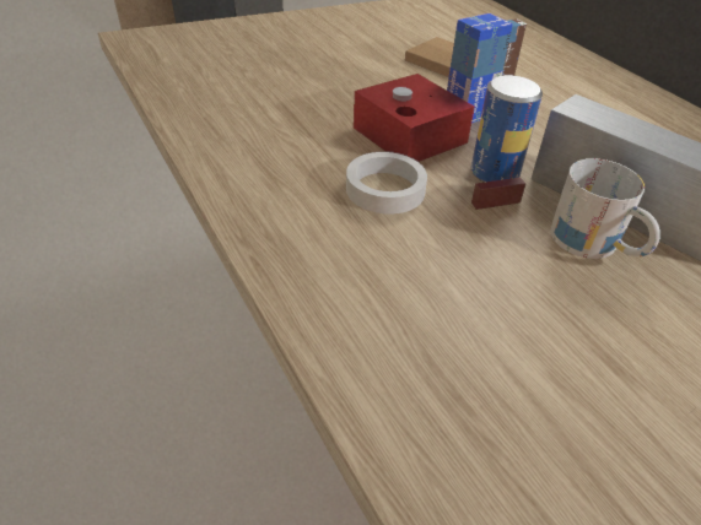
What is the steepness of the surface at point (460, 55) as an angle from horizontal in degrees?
around 90 degrees

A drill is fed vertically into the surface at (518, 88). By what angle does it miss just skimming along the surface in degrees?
around 90 degrees

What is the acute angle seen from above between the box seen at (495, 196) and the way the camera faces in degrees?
around 73 degrees

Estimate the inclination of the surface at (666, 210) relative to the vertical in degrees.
around 0 degrees

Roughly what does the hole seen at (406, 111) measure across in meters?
around 0.03 m

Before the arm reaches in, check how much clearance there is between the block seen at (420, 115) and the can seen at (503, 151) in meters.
around 0.04 m

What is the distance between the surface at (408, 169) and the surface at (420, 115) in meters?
around 0.08 m

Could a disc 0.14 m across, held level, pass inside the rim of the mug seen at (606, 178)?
nope

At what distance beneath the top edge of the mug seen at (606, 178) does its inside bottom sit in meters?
around 0.08 m

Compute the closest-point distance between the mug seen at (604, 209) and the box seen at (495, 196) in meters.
around 0.05 m

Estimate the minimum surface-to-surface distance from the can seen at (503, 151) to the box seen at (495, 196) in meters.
around 0.02 m

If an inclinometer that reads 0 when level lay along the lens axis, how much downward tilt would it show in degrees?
around 42 degrees

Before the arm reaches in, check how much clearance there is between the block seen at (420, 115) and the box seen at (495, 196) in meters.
around 0.11 m

